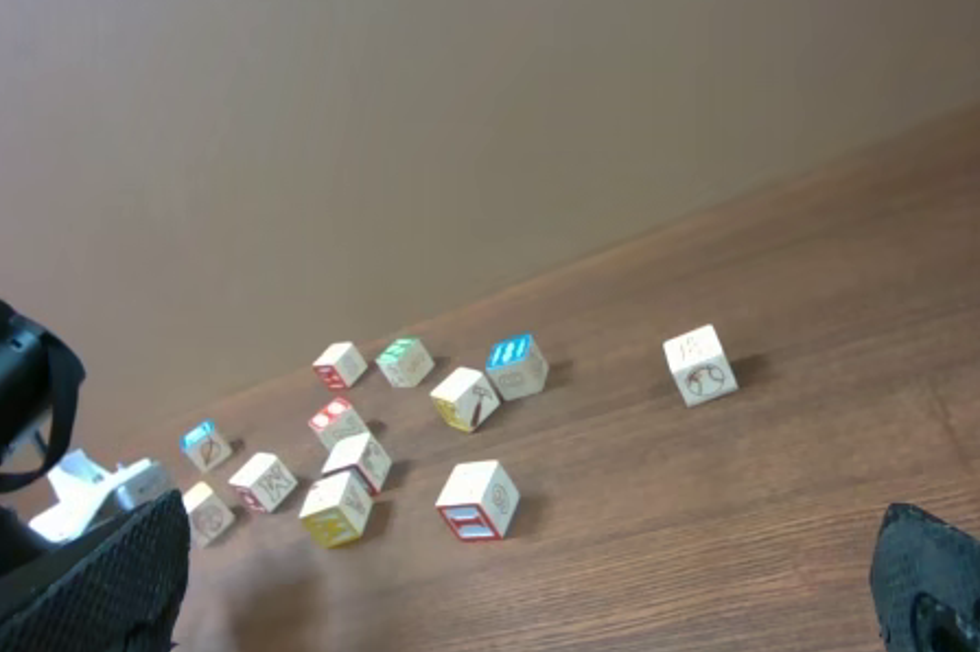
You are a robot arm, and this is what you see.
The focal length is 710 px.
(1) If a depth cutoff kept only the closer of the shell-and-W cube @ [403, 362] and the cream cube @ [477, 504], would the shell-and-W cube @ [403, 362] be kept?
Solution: no
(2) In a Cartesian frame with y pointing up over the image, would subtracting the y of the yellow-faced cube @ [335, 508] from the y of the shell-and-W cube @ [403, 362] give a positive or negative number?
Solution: positive
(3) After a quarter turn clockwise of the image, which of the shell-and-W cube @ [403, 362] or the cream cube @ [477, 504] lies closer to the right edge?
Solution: the shell-and-W cube
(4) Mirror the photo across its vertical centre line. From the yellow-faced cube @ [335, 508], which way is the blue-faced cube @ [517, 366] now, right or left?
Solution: left
